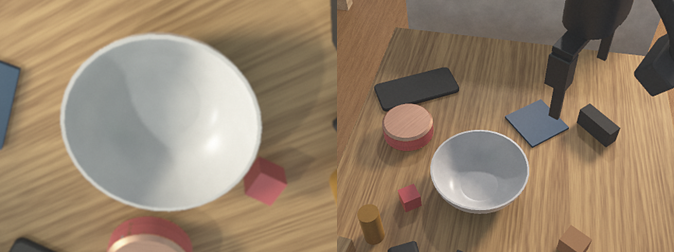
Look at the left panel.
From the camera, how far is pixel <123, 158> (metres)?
0.437m.
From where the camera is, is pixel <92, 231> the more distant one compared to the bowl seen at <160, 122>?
Yep.
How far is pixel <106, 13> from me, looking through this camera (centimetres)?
39.6cm.
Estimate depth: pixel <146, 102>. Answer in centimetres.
42.6cm.
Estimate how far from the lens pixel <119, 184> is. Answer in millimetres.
426mm.
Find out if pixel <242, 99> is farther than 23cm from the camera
Yep.
